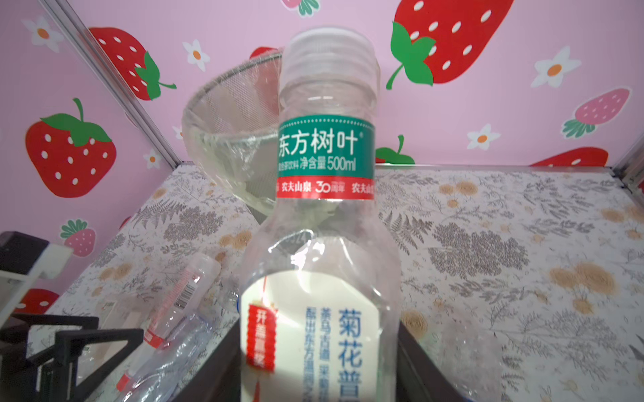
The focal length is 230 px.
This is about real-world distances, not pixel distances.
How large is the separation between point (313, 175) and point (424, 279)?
386mm

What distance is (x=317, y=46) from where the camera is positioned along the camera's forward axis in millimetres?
76

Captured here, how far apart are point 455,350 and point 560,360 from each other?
12.1 cm

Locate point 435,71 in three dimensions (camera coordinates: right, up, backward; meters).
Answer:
(0.222, 0.238, -0.443)

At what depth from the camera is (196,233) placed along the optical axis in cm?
54.5

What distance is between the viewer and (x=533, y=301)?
344 millimetres

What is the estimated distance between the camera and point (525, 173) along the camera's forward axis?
497mm

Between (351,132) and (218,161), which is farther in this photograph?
(218,161)

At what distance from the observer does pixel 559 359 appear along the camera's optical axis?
0.299 metres

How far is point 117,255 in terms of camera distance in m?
0.542

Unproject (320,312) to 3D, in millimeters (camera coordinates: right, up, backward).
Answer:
(-1, -28, -63)

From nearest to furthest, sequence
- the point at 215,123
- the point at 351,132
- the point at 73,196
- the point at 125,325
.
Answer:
the point at 351,132 < the point at 215,123 < the point at 125,325 < the point at 73,196

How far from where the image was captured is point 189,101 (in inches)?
12.26

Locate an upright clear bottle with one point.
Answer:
[326,208]

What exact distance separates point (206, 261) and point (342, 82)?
0.431 meters

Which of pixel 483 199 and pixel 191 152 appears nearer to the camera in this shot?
pixel 191 152

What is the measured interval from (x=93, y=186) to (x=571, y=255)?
1035 mm

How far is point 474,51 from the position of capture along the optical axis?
1.335ft
